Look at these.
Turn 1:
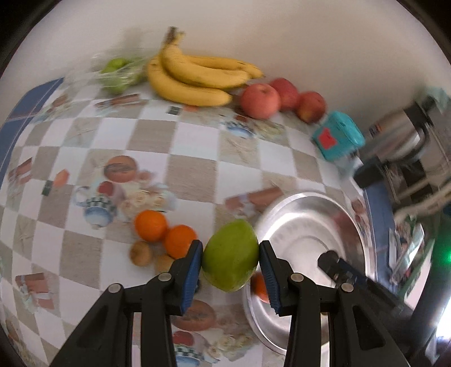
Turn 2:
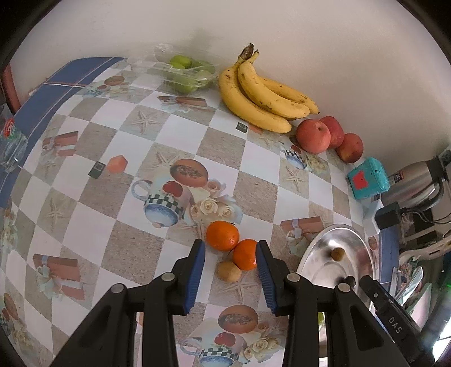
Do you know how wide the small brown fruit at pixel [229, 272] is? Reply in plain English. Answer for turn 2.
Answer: Just about 2.9 cm.
